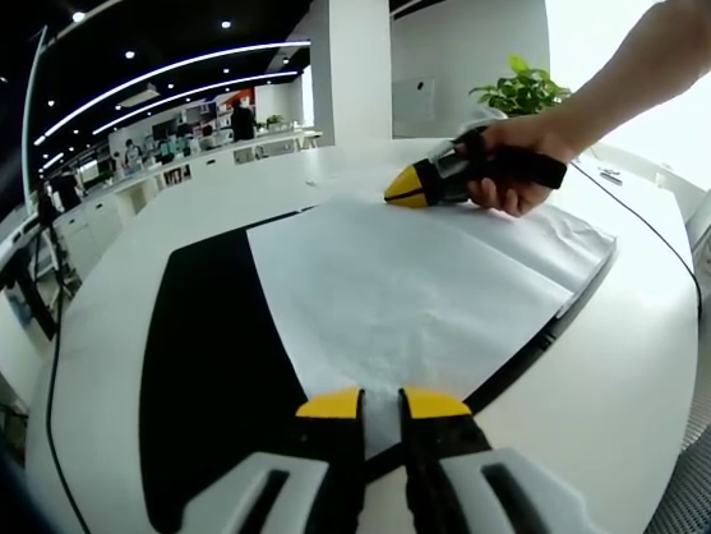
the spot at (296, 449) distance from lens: 6.8 centimeters.
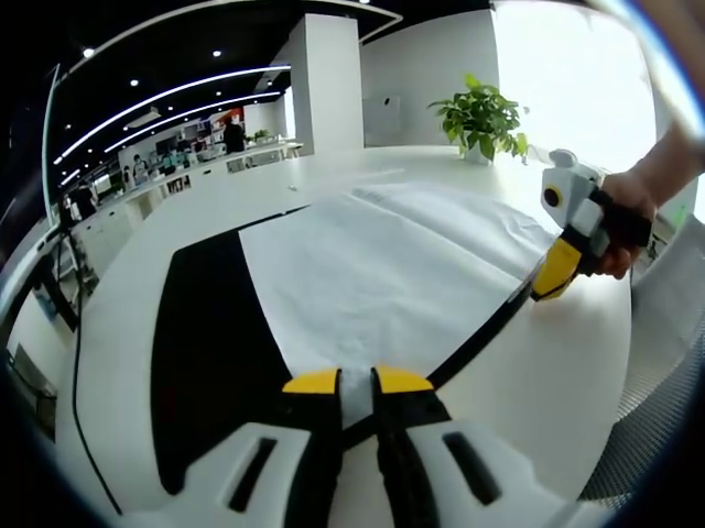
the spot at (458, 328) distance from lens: 13.8 centimeters.
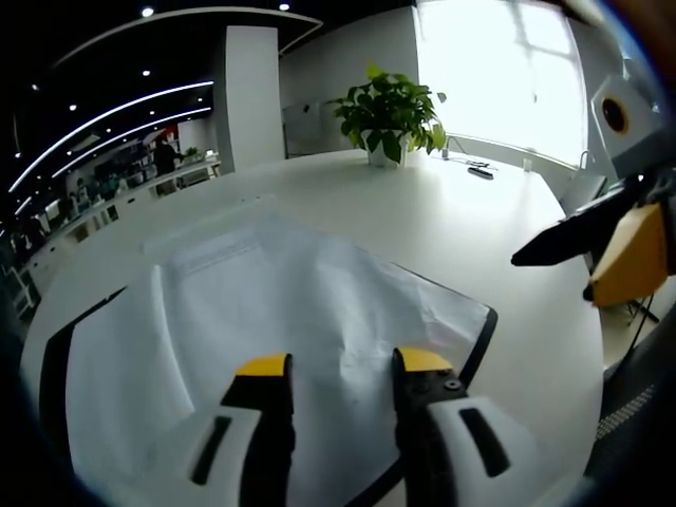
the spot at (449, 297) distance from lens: 14.8 centimeters.
